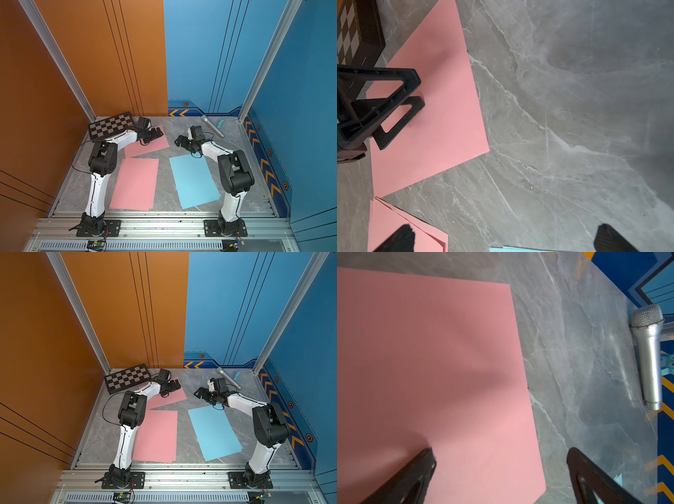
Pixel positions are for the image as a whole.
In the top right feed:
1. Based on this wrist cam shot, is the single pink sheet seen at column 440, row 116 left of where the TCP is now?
yes
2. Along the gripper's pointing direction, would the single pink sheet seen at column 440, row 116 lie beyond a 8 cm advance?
yes
